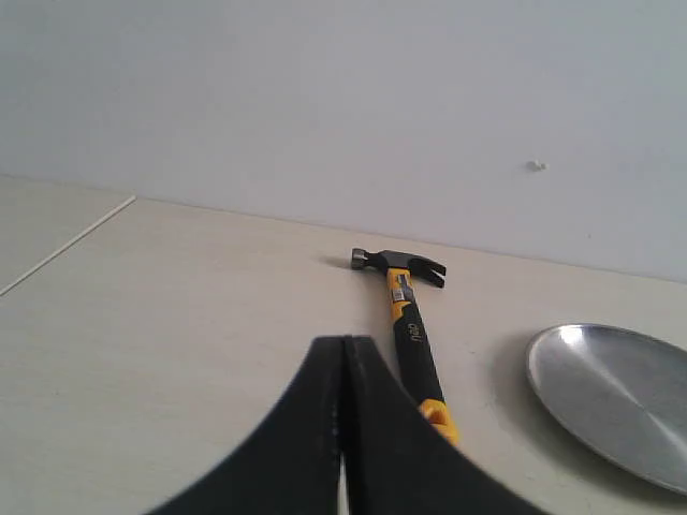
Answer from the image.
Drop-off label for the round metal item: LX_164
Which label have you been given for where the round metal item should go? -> The round metal item should go to LX_164.
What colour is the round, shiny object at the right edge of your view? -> Silver grey
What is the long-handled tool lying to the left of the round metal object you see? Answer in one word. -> Hammer
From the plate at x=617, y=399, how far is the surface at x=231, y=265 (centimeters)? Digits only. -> 39.5
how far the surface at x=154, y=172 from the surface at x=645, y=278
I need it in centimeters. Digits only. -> 64.9
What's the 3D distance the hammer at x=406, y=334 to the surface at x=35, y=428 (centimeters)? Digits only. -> 28.6
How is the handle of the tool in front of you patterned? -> The handle is mostly black with yellow-orange sections near both ends.
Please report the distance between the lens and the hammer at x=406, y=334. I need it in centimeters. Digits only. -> 46.4
